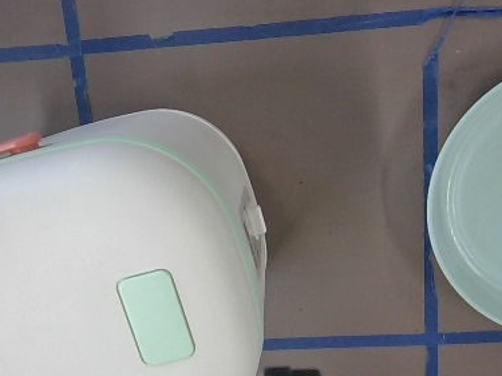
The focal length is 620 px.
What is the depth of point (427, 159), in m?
0.44
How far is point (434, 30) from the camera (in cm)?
41.3
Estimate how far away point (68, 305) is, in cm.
28.0
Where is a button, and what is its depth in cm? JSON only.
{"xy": [149, 293], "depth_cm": 27.7}
